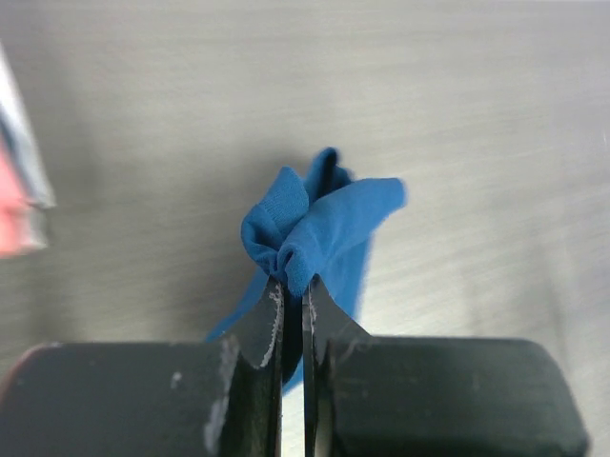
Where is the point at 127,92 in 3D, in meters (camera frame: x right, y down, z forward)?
(-0.157, -0.121, 0.326)

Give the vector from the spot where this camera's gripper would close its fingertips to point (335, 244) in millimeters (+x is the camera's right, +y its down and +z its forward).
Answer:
(17, -12, 21)

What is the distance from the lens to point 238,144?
1.163 feet

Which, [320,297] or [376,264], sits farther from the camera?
[376,264]

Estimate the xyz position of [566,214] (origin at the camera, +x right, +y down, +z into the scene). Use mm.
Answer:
(344, -21, 488)

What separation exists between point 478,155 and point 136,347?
481 mm

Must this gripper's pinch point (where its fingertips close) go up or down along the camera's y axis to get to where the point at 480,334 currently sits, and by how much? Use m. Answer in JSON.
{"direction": "down", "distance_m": 0.103}

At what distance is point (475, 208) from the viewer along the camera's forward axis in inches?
17.31

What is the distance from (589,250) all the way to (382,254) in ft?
1.041

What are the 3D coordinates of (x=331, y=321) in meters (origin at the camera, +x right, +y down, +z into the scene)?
(0.006, 0.022, 0.090)

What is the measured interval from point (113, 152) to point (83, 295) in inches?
4.82

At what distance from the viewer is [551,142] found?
19.23 inches

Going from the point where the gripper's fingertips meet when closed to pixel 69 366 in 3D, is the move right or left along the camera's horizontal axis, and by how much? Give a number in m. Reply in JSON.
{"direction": "left", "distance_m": 0.017}

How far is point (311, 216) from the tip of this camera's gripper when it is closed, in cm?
2.7

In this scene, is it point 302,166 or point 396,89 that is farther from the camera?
point 396,89

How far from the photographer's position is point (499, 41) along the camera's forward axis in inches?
18.64

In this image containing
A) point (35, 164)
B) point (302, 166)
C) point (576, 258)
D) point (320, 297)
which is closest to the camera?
point (320, 297)

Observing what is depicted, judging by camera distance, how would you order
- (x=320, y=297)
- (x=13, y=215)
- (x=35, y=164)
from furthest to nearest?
(x=35, y=164)
(x=13, y=215)
(x=320, y=297)

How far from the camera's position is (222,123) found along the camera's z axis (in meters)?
0.351

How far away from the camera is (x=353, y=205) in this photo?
0.189 metres

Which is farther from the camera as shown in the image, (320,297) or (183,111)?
(183,111)

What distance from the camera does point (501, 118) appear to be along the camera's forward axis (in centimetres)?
46.4

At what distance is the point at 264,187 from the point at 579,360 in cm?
46.5

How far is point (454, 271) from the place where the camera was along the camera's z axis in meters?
0.425

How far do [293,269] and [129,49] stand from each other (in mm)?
307

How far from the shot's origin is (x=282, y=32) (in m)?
0.378

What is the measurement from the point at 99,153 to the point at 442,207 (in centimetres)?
35.1
